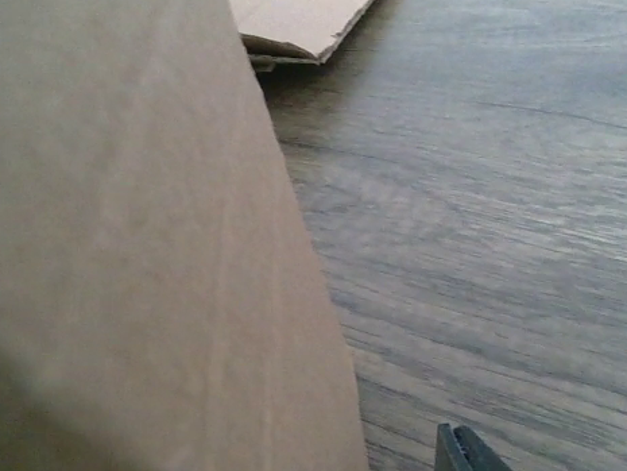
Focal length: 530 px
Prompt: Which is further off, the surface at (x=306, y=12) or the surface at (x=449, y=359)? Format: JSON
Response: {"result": "surface at (x=306, y=12)"}

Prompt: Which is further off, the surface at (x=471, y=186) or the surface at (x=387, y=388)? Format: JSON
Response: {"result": "surface at (x=471, y=186)"}

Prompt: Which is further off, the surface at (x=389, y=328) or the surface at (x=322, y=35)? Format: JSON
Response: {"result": "surface at (x=322, y=35)"}

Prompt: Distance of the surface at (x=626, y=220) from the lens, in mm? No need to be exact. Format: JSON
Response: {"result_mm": 141}

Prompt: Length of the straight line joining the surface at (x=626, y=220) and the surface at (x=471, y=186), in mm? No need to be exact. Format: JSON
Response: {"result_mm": 46}

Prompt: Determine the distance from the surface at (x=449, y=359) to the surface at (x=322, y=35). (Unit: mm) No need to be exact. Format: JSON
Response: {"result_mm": 169}

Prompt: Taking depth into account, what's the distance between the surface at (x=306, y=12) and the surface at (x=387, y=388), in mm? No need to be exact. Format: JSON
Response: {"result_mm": 208}

